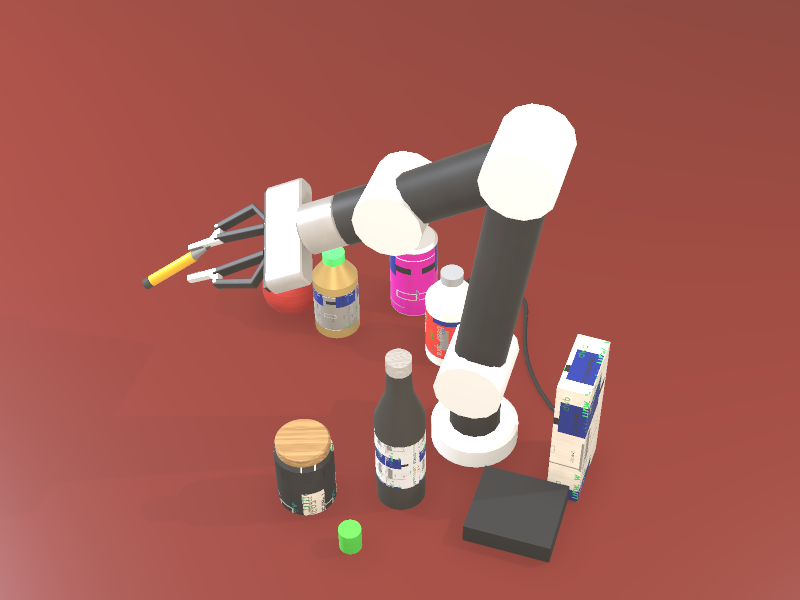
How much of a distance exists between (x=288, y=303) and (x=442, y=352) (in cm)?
22.5

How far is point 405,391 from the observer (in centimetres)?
143.7

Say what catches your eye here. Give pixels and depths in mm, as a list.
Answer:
- bottle (336, 295): 1718 mm
- box (516, 513): 1514 mm

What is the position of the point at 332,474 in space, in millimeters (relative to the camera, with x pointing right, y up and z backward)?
(-80, -207, -1527)

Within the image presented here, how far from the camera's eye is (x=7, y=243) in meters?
1.929

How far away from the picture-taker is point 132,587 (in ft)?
4.853

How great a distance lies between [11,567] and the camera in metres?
1.502

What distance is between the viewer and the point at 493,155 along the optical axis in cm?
128.4

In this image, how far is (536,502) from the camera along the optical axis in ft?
5.004

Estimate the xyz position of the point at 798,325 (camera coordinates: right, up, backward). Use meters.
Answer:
(0.550, -0.035, -1.778)

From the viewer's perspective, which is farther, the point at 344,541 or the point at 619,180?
the point at 619,180

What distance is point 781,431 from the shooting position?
1.638 m

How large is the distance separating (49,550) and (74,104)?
934mm

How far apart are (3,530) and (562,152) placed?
804mm

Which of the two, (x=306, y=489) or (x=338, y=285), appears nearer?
(x=306, y=489)

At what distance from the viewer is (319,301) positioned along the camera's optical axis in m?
1.736

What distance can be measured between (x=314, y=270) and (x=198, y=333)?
7.57 inches
